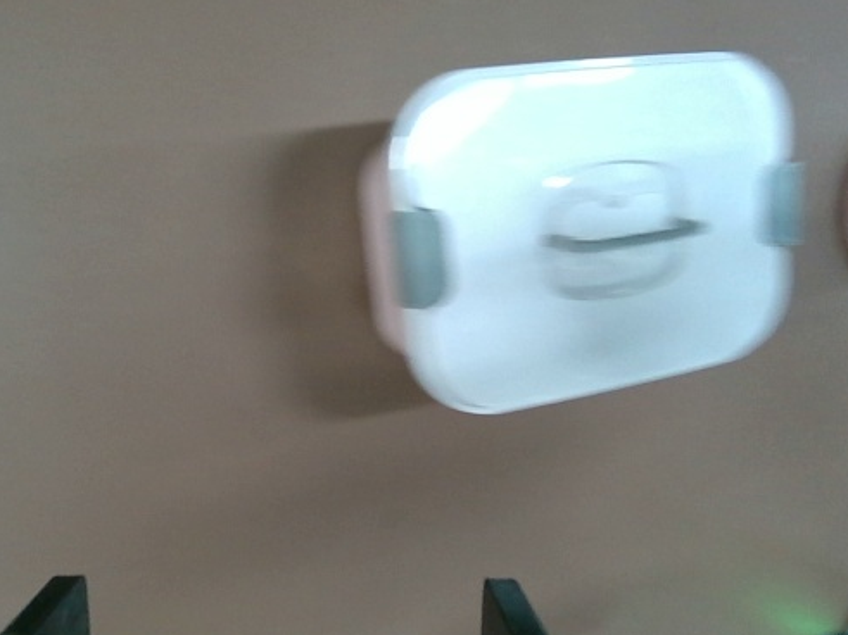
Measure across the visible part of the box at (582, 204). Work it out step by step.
Real size ≈ 24.0 cm
Opposite edges: (571, 62), (598, 392)
Apparent size = sqrt((598 - 571)^2 + (392 - 62)^2) = 331 px
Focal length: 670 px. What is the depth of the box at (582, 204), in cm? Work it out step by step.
Distance = focal length * real size / apparent size = 670 * 24.0 / 331 = 48.6 cm
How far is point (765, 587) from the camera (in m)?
0.808
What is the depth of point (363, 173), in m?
0.584
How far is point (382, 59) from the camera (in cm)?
57.6
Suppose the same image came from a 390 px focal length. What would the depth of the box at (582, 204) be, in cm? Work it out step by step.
Distance = focal length * real size / apparent size = 390 * 24.0 / 331 = 28.3 cm
